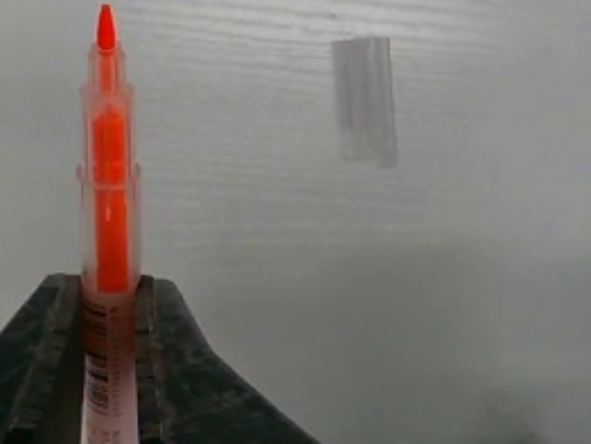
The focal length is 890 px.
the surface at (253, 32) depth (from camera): 28 cm
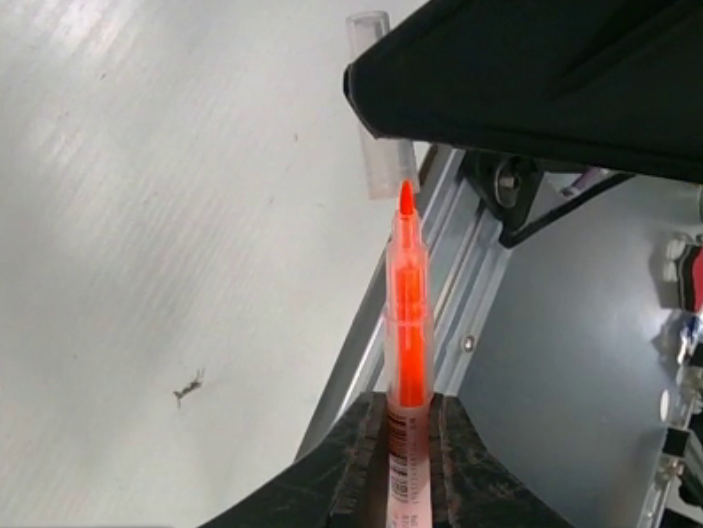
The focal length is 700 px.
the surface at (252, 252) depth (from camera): 30 cm
